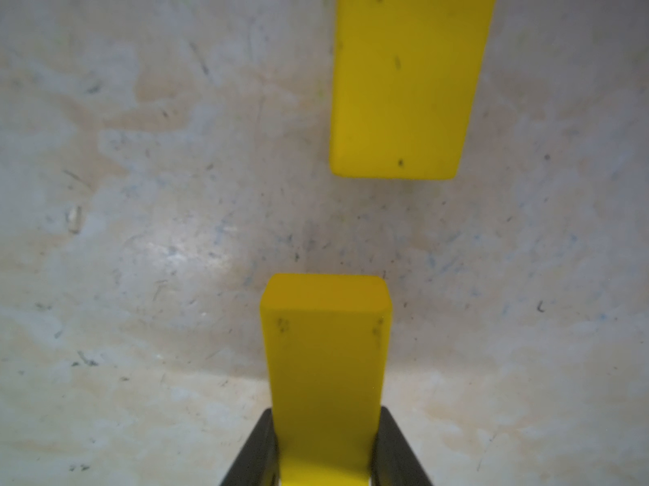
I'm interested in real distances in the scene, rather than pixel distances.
The spot at (227, 219) and the spot at (402, 247) sit about 5 cm from each other.
The Euclidean distance from the spot at (599, 282) to the spot at (330, 201) measures 10 cm.
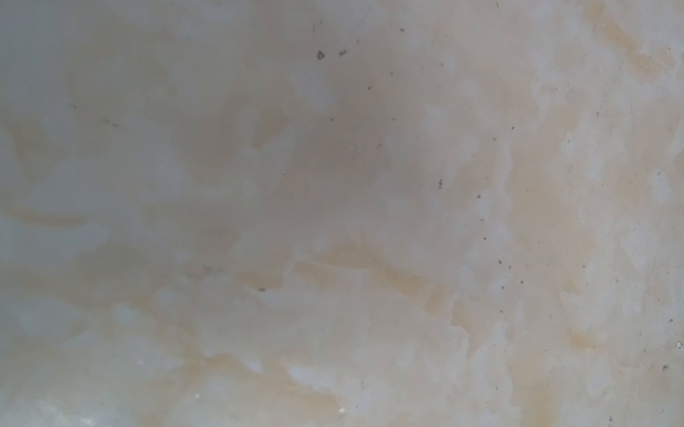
The spot at (237, 32) and the spot at (137, 363) sit about 10 cm from each other.
The Euclidean distance from the spot at (527, 35) to the spot at (234, 206) measures 13 cm.
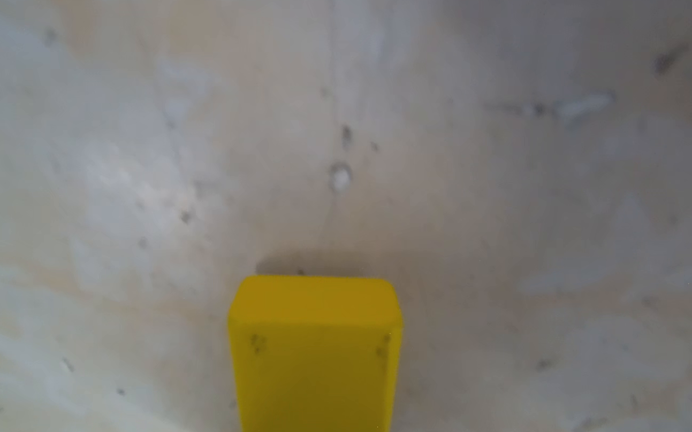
The flat yellow bar located at (313, 388) and the spot at (425, 329) sit about 3 cm from each other.
The Euclidean distance from the spot at (408, 257) to the spot at (449, 321) measures 2 cm.
